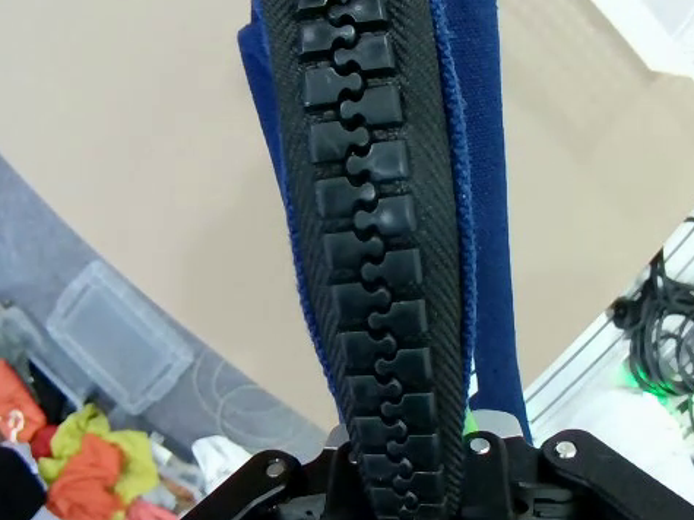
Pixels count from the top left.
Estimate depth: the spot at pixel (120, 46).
about 37 centimeters
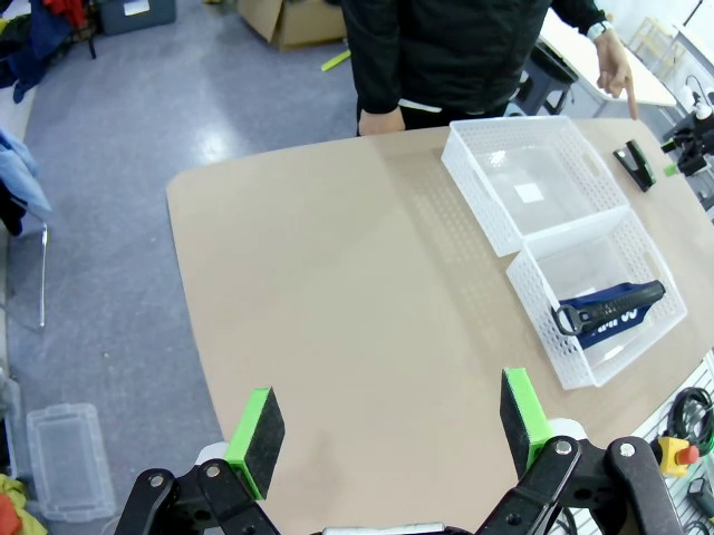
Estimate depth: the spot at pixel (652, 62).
about 260 centimeters
